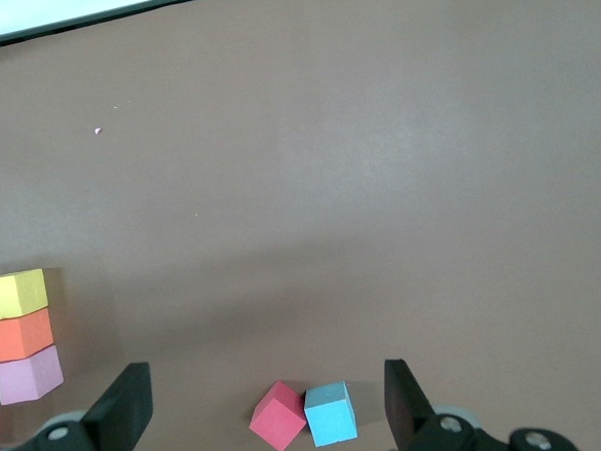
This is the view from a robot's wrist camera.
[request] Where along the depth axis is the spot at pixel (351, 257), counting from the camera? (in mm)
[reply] roughly 603 millimetres
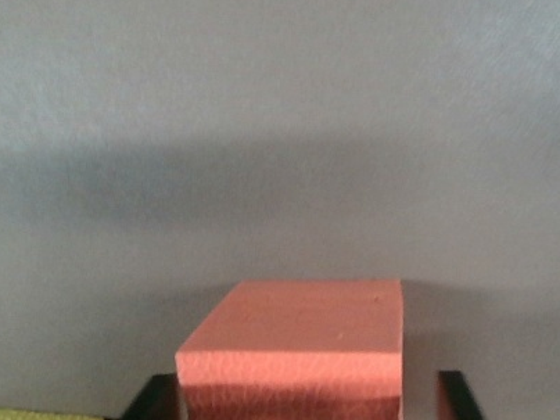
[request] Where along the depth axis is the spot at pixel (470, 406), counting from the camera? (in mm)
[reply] roughly 127 millimetres
